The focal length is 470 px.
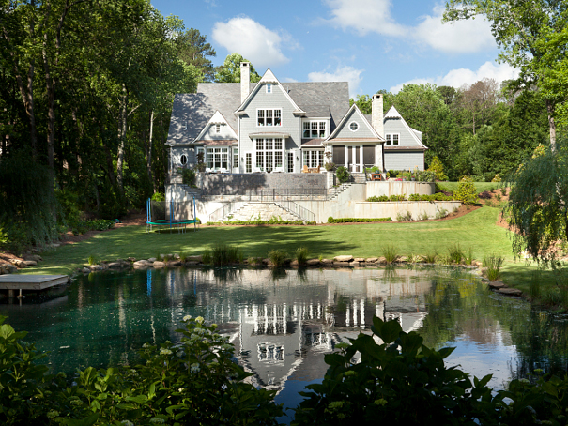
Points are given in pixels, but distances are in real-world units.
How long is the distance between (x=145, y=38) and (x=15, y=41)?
18.3 meters

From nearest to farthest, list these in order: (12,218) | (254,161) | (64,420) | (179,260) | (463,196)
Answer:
(64,420)
(12,218)
(179,260)
(463,196)
(254,161)

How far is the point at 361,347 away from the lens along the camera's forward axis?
313 cm

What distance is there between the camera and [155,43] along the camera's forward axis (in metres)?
40.6

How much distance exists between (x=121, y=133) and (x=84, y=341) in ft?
107

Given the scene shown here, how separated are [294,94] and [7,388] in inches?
1668

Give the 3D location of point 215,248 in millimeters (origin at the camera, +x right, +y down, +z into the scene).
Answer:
(-2867, 1473, 19802)

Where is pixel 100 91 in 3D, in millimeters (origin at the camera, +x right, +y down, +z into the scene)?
(-14339, -9525, 37133)

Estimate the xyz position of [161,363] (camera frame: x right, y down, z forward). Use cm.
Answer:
(-104, 127, 400)

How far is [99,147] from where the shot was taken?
31.1 meters

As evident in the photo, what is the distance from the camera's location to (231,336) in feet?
30.5

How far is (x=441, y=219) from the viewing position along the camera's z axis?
102 ft

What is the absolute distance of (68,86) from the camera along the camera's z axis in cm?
2911

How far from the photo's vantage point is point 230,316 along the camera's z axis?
11.0 meters

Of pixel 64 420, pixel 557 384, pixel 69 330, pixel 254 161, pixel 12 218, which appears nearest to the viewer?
pixel 64 420

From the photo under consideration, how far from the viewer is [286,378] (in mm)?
7039

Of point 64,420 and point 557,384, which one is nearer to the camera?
point 64,420

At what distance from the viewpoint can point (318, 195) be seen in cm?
3455

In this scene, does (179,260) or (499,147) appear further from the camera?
(499,147)

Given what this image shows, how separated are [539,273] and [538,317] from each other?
431 cm

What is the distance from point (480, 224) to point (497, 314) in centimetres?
1856

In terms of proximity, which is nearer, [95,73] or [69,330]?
[69,330]

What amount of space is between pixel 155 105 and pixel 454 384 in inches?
1512
